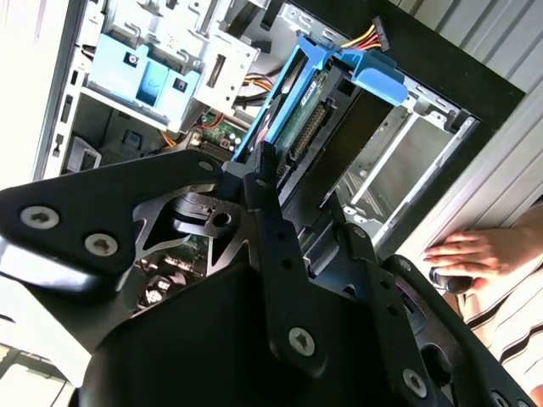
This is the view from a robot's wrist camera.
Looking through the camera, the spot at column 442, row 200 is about 52.3 cm away.
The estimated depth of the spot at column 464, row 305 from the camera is 77.9 cm.
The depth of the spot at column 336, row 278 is 11.4 cm.
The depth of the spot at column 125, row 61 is 26.9 cm.
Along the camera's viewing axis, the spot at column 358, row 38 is 25.5 cm out.
